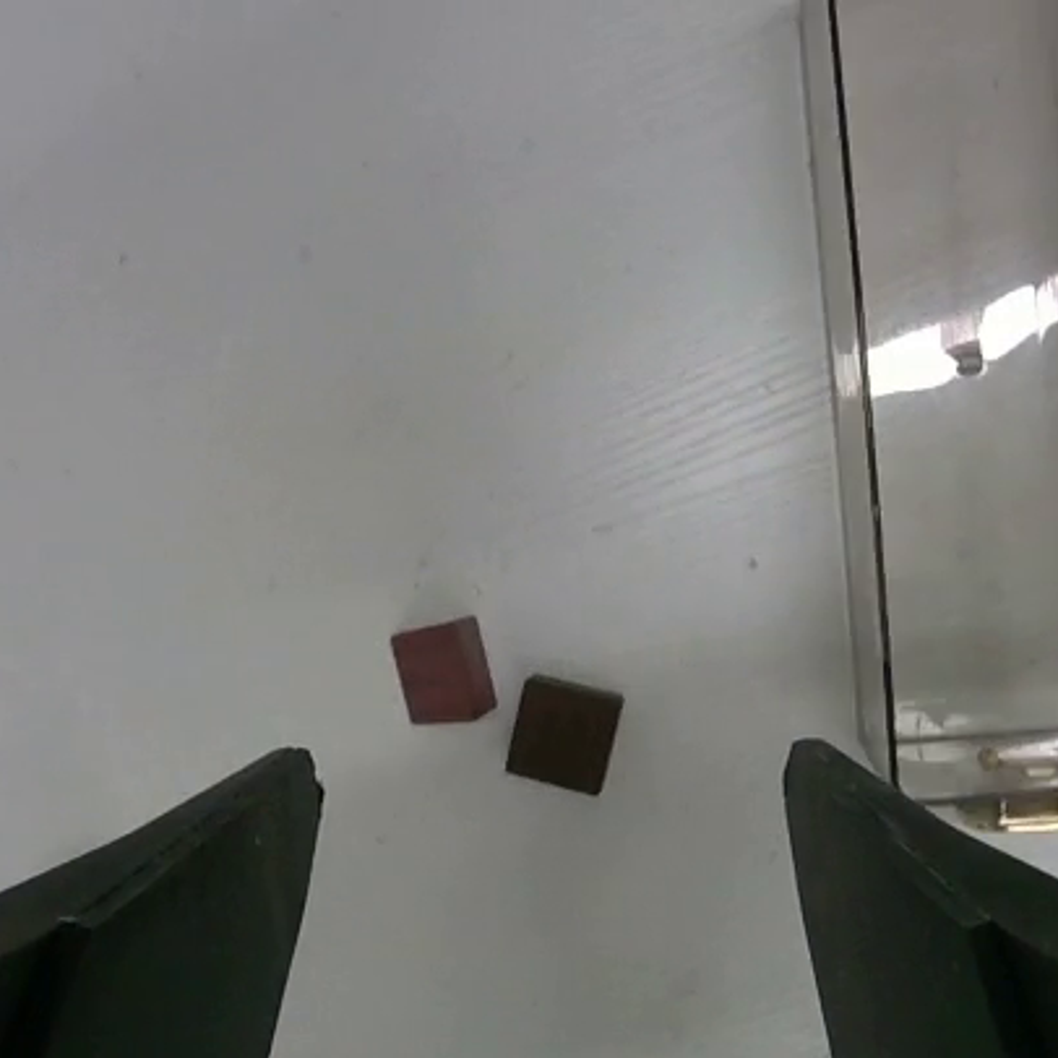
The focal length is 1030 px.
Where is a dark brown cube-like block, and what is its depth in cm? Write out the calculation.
Location: (566, 723)
Opposite edges: (552, 783), (575, 686)
Size in the image = √((575 - 552)² + (783 - 686)²) = 100 px
Physical size ≈ 3.0 cm
Distance from the camera = focal length × physical size / size in the image = 1030 × 3.0 / 100 = 30.9 cm
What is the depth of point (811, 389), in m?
0.296
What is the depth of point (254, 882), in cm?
12.0
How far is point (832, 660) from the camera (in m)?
0.302
